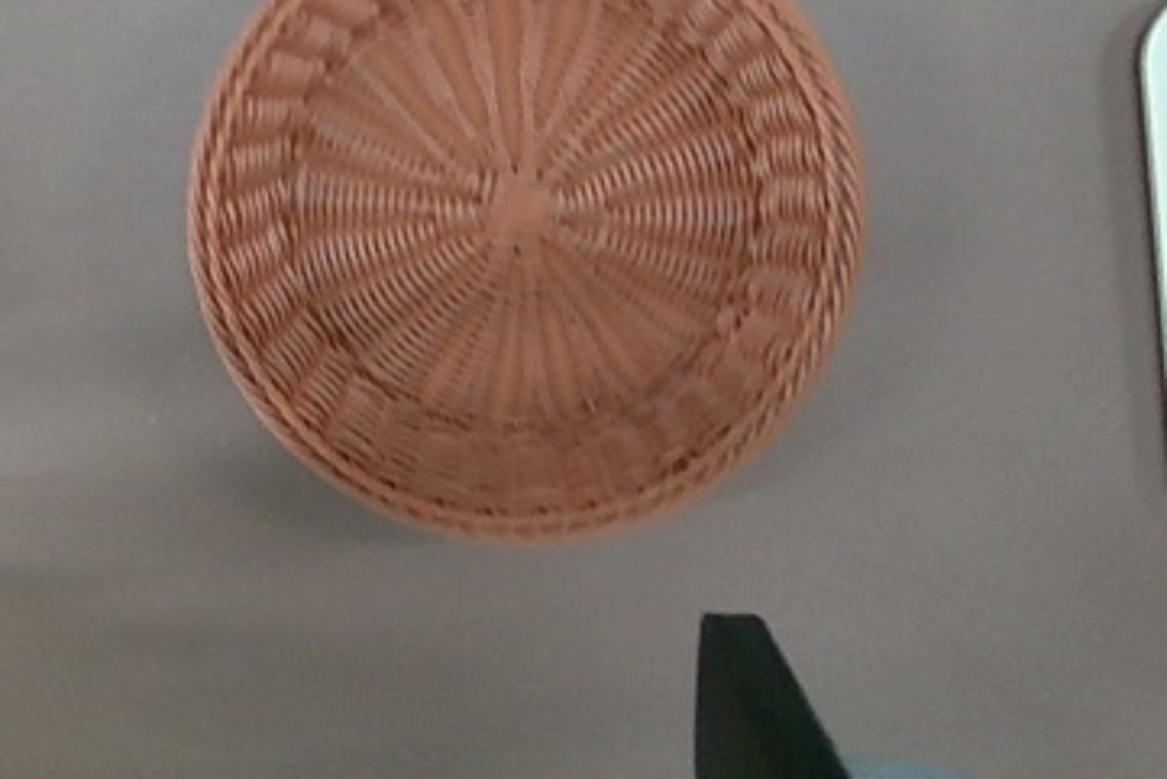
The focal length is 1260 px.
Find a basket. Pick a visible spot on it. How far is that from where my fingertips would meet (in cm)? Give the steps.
Where the fingertips would meet: pixel (339, 632), depth ≈ 16.3 cm
Basket: pixel (528, 198), depth ≈ 58.9 cm
Ahead = object depth - fingertip depth = 58.9 - 16.3 = 42.6 cm
Right of the fingertips ≈ 5.7 cm
Down from the fingertips ≈ -6.7 cm
Straight-line distance = √(ahead² + right² + down²) = √(42.6² + 5.7² + (-6.7)²) = 43.5 cm
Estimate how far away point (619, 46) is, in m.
0.576
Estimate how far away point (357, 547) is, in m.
0.633
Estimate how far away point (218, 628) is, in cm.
64.3
